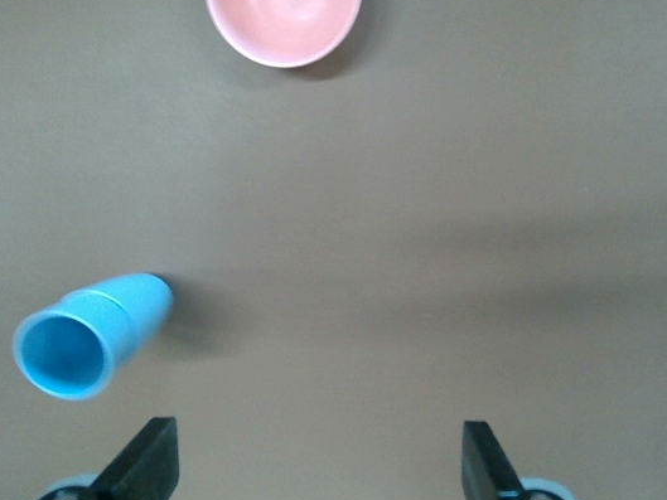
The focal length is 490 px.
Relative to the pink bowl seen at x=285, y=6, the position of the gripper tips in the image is lower.
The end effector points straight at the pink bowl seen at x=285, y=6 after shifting 2.1 in to the left and 10.2 in up.
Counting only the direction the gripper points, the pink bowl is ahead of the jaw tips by 12.9 in.
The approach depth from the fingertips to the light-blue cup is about 11.7 in.
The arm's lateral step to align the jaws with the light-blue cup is 10.2 in to the left.
